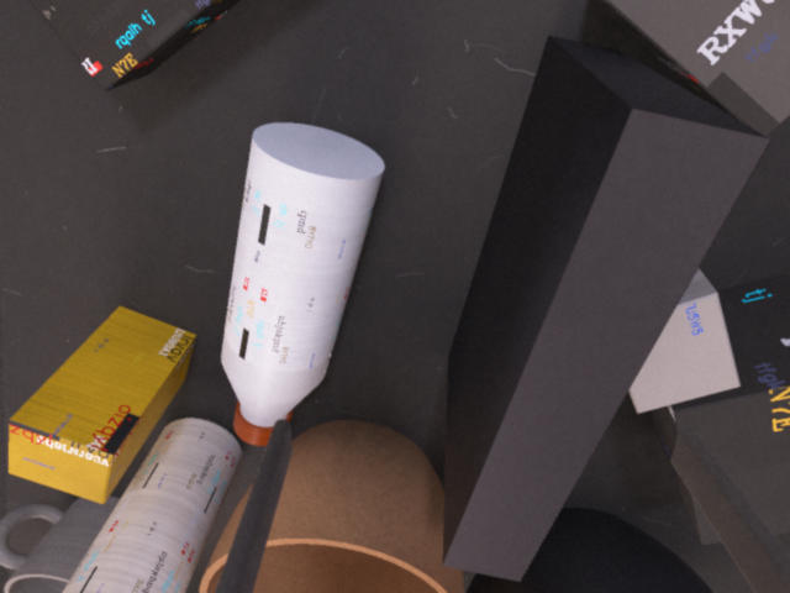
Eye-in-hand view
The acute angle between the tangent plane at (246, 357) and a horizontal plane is 21 deg.
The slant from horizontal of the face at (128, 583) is 90 deg.
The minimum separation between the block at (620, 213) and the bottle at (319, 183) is 52 mm.
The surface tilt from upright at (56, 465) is 90 deg.
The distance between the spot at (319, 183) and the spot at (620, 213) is 111 mm.
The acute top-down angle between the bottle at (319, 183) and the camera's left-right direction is 74 deg.
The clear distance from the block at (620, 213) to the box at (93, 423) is 142 mm.
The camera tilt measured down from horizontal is 58 deg.
